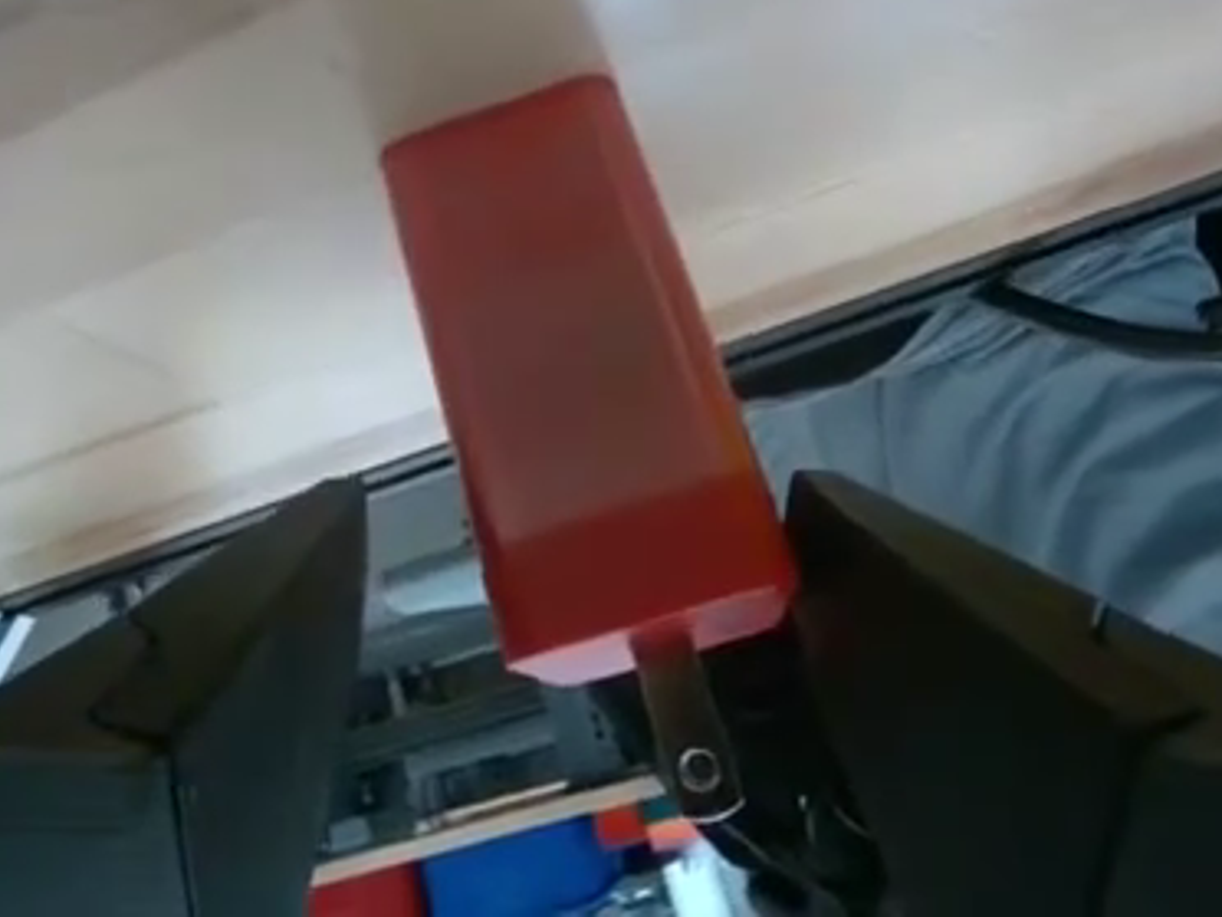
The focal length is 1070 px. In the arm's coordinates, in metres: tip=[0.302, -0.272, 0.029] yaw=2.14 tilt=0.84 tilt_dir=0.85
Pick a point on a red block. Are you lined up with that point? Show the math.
Red block: at (635, 557)
Where the gripper would land, going straight down: (472, 181)
Gap right in the image ≈ 0.001 m
Gap up in the image ≈ 0.014 m (as if seen from straight overhead; perspective puts the point's pixel below the landing spot)
Image right, in the arm's axes = (cos(yaw), sin(yaw)) = (cos(2.14), sin(2.14)) = (-0.539, 0.842)
Image up, in the arm's axes = (-sin(yaw), cos(yaw)) = (-0.842, -0.539)
Move = gap right × image right + gap up × image up = 0.001 × (-0.539, 0.842) + 0.014 × (-0.842, -0.539) = (-0.012, -0.007) m
New position = tip + move = (0.302, -0.272) + (-0.012, -0.007) = (0.290, -0.279) m
Length of the move = √((-0.012)² + (-0.007)²) = 0.014 m
Lined up (within 0.02 m)? 0.014 < 0.02, so yes
